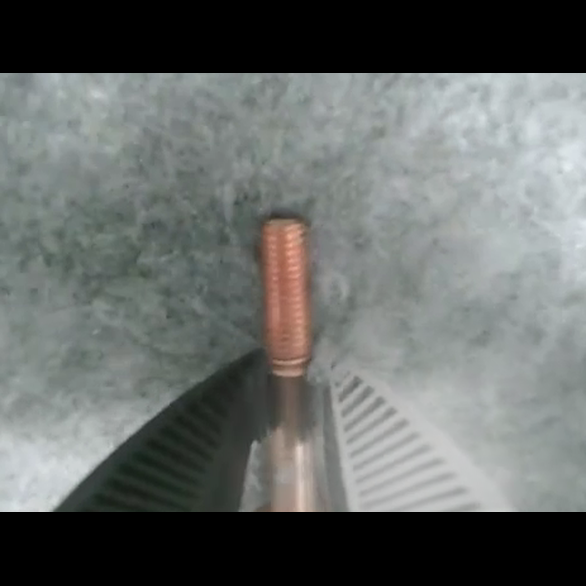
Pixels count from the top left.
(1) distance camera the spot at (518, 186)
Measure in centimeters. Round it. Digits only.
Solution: 10
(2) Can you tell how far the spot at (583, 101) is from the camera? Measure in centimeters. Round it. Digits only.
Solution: 10
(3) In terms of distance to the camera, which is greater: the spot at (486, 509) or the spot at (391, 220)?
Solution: spot at (391, 220)
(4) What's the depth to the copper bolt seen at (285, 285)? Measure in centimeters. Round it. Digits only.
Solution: 11
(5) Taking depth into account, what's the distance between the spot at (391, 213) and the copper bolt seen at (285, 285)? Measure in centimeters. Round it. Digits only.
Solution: 2
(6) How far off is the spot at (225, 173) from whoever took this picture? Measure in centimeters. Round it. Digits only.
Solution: 10
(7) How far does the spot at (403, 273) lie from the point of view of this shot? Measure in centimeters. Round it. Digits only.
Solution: 11
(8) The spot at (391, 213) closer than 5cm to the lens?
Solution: No.
